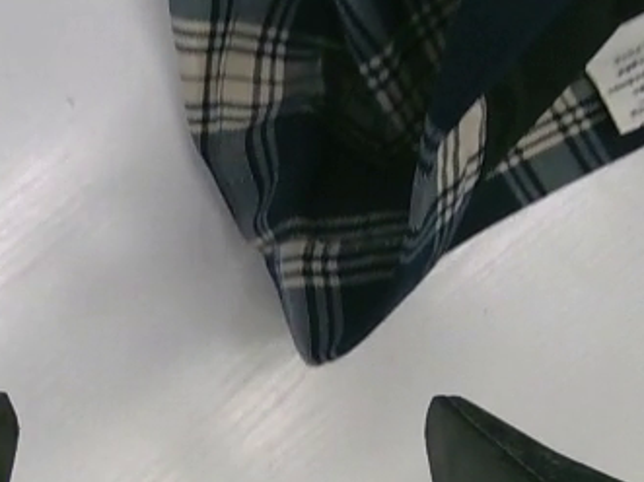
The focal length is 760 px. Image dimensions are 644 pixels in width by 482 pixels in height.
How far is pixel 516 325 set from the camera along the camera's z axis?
317mm

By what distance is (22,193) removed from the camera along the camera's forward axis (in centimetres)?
26.7

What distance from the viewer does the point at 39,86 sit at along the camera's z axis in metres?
0.267

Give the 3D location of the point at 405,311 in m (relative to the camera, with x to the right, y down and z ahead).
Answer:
(0.033, 0.028, 0.305)

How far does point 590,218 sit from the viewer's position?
32.1 centimetres

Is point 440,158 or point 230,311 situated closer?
point 440,158

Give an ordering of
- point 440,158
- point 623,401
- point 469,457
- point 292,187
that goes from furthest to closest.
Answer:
point 623,401, point 292,187, point 440,158, point 469,457

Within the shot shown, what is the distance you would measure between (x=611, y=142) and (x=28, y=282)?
225 mm

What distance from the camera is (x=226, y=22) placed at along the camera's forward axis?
26.3cm

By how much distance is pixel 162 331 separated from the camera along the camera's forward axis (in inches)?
11.12

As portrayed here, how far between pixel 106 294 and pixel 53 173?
47 mm

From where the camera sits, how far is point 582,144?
30.6 cm

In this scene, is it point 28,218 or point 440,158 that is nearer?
point 440,158

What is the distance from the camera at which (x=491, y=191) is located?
30.6 centimetres

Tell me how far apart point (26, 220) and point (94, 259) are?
0.091 feet

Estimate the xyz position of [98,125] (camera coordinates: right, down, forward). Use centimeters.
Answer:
(-8.0, -4.1, 27.2)

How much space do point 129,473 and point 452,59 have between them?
19.6 centimetres

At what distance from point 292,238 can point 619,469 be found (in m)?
0.192

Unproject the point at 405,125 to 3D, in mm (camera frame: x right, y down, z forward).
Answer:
(28, -39, 268)

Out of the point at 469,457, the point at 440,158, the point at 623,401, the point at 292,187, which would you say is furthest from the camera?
the point at 623,401

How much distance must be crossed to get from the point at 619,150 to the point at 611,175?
0.062 feet

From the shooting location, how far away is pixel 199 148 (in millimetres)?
272
